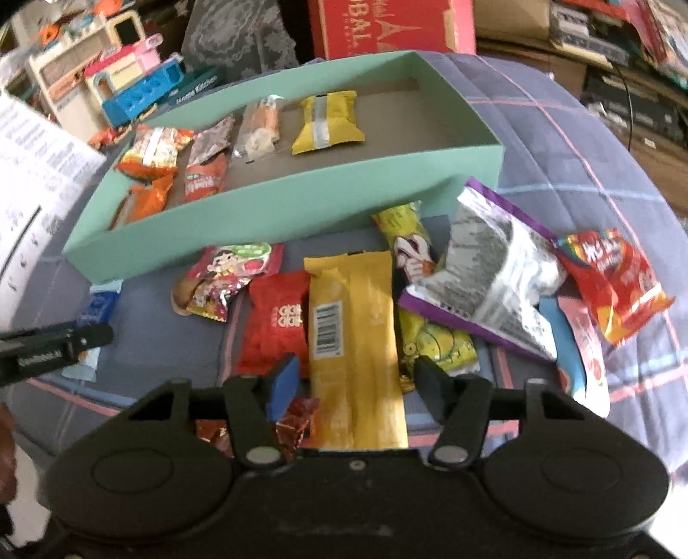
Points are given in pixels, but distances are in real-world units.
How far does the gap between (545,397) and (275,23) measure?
1073 mm

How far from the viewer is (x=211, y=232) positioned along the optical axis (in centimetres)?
21.8

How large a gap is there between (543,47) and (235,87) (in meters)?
0.660

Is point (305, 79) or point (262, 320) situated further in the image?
point (305, 79)

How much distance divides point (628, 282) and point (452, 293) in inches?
4.99

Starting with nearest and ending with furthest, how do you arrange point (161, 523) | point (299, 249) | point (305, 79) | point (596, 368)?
point (161, 523) < point (596, 368) < point (299, 249) < point (305, 79)

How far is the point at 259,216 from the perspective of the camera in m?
0.211

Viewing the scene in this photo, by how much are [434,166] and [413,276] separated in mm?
74

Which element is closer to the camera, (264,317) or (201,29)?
(264,317)

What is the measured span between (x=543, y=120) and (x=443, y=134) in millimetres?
145

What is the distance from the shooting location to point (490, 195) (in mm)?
192

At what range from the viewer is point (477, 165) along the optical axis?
0.192m

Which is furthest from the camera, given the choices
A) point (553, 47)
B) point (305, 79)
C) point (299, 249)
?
point (553, 47)

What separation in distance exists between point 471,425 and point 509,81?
489mm

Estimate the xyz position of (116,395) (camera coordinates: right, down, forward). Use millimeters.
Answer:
(-181, 85, 181)

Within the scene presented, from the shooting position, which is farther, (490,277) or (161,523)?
(490,277)

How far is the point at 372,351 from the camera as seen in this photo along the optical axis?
0.498 ft

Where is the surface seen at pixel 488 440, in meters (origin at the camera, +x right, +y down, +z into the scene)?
(0.066, 0.078, 0.135)

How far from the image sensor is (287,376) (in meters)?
0.111

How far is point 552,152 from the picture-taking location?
0.840 ft

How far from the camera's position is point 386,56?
31.6cm

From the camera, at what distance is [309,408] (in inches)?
4.98

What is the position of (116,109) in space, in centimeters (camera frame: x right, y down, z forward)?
(-67.0, -48.8, 60.4)
